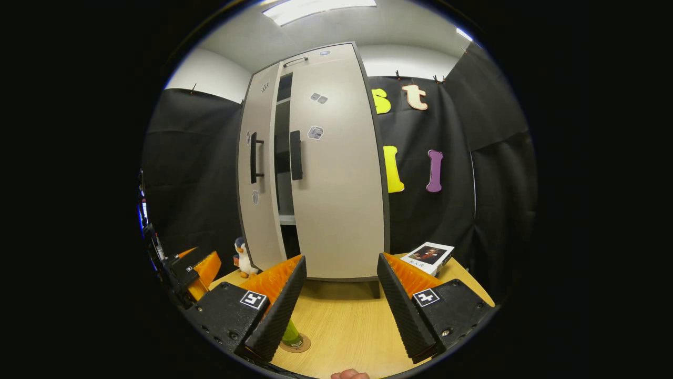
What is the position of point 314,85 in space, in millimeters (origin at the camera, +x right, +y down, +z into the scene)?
(-72, -367, 397)

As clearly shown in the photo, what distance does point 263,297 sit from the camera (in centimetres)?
6.7

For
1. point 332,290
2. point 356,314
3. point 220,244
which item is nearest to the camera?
point 356,314

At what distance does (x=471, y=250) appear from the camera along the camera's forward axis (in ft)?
3.116

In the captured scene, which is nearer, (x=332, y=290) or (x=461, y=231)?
(x=332, y=290)

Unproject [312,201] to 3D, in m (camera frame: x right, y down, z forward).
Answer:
(-0.062, 0.022, 0.401)

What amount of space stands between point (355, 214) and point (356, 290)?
33.5 cm

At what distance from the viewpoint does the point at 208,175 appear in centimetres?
78.1

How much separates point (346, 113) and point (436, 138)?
0.846 metres

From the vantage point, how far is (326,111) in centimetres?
38.7

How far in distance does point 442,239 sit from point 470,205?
0.377 m

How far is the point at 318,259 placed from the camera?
40.0cm

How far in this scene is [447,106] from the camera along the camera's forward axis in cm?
96.6

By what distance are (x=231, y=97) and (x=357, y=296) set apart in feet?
6.063

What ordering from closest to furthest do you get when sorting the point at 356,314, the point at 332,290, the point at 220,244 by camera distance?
the point at 356,314 < the point at 332,290 < the point at 220,244

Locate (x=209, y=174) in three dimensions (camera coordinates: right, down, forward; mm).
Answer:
(-782, -129, 784)

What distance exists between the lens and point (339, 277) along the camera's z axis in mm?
389

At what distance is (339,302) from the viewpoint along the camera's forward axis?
1.355 feet

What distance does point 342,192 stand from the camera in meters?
0.388

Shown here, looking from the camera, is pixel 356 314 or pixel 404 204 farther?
pixel 404 204

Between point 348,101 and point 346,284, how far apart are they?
2.192 feet

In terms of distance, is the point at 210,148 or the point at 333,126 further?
the point at 210,148

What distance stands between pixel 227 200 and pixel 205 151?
39.3cm
